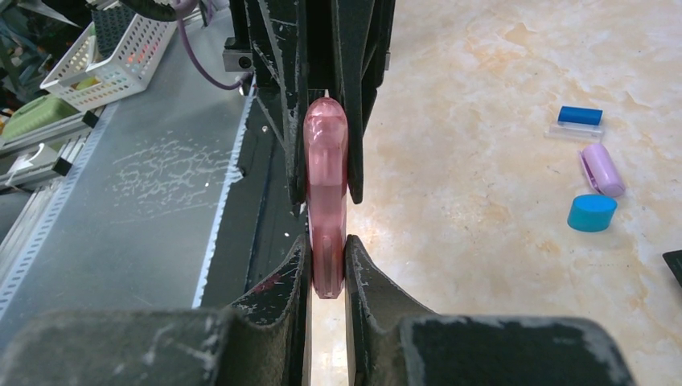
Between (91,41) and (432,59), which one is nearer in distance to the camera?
(432,59)

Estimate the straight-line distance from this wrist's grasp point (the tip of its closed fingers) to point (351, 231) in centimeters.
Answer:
19.7

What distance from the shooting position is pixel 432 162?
350mm

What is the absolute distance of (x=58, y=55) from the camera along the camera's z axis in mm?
2945

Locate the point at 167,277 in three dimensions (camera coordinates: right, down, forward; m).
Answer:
(-0.201, 0.095, 0.400)

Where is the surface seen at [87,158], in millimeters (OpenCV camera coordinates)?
(-472, -68, 639)

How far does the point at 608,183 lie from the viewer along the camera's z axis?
0.255 metres

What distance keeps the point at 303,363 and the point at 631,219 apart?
0.286 m

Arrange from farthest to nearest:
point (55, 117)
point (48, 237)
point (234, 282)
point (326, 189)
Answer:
point (55, 117) > point (48, 237) > point (234, 282) > point (326, 189)

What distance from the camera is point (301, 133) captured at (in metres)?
0.111

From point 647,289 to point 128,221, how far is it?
1.863ft

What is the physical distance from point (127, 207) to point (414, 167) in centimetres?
41.8

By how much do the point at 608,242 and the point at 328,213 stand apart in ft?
0.807

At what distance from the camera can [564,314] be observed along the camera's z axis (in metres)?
0.241

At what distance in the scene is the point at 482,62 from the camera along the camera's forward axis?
1.290 ft

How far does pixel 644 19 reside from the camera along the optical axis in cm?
34.0

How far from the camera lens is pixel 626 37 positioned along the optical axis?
0.337 metres

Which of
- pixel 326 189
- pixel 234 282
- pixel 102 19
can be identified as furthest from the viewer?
pixel 102 19

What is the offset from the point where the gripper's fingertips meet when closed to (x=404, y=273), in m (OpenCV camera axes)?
(0.059, 0.047, 0.153)

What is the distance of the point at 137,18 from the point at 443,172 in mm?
710

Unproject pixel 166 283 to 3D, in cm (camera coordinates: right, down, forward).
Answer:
(-20.2, 10.1, 39.8)

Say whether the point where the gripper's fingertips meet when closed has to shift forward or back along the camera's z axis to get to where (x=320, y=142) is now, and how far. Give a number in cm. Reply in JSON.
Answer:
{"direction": "back", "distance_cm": 5.1}

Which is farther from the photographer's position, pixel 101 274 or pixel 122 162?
pixel 122 162

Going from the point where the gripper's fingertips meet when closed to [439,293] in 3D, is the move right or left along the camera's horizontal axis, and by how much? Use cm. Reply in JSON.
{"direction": "right", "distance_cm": 8.4}

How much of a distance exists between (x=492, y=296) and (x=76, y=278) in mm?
517

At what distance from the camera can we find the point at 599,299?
237 mm
